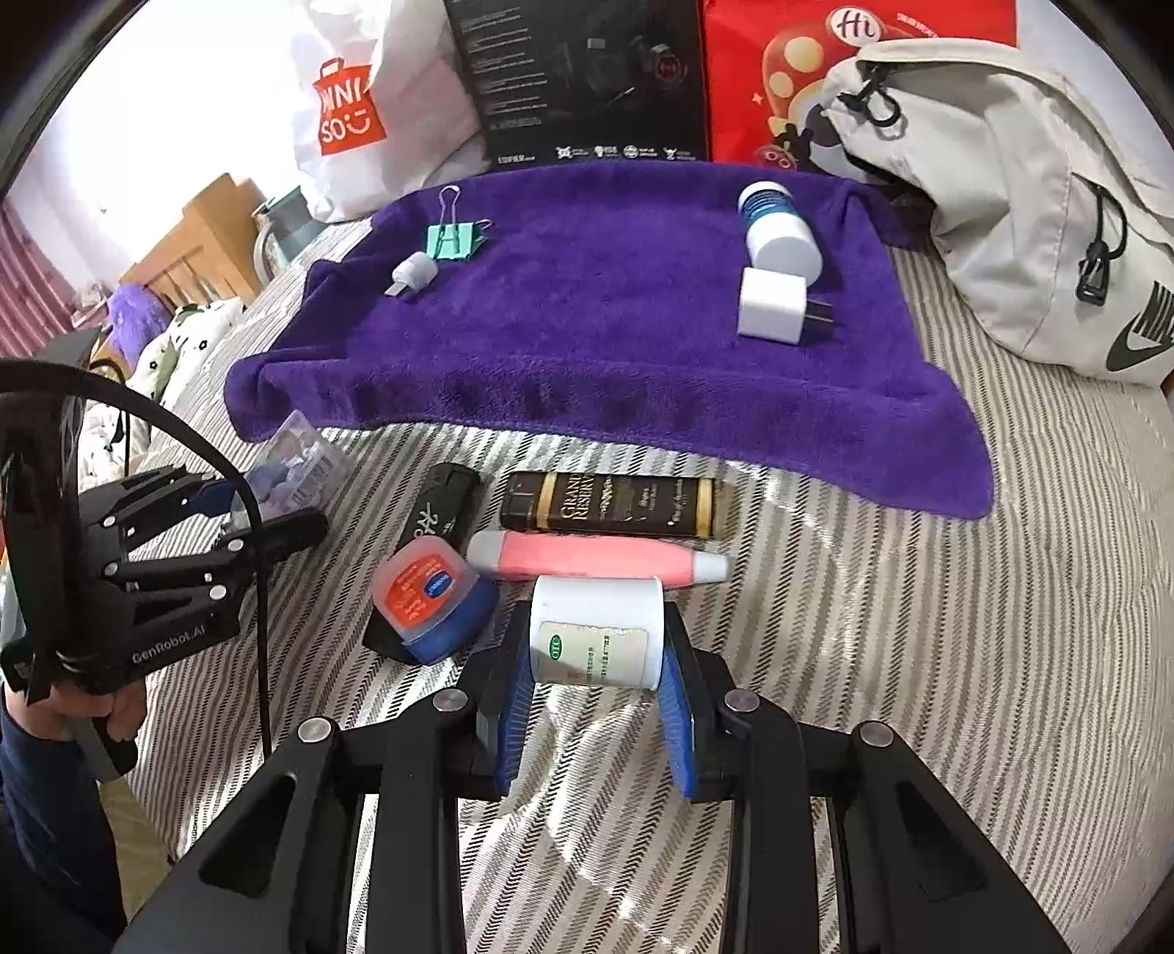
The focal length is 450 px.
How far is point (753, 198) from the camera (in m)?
0.202
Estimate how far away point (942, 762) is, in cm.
9.7
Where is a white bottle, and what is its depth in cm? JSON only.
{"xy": [780, 243], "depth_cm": 17.6}
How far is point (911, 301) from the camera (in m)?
0.195
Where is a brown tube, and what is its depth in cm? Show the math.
Pixel: (629, 505)
Opposite edges: (502, 500), (721, 509)
Size in pixels = √((721 - 502)² + (509 - 500)²) = 219 px
Actual size ≈ 7.7 cm
Distance = focal length · actual size / size in pixels = 450 · 7.7 / 219 = 15.8 cm
